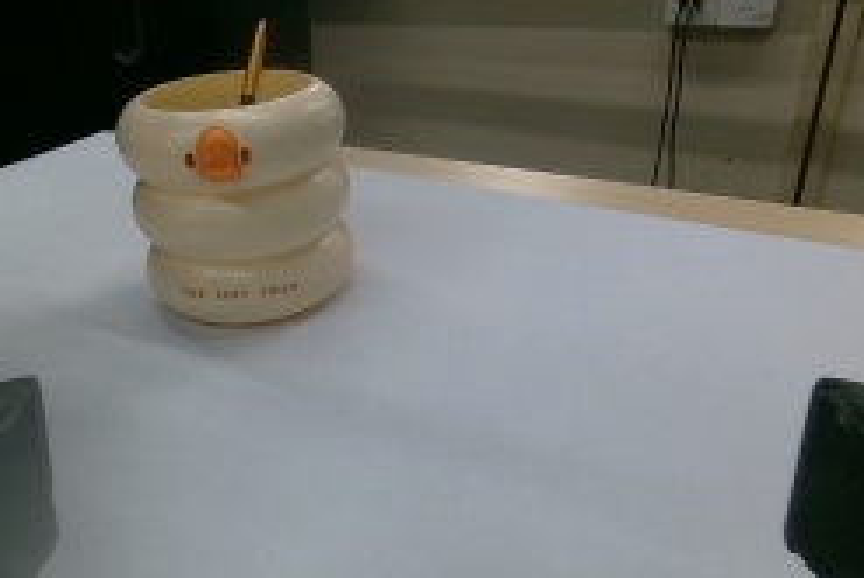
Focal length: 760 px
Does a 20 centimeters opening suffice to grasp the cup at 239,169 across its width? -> yes
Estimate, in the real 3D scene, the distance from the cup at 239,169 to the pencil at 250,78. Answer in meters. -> 0.085
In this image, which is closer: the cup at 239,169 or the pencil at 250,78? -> cup
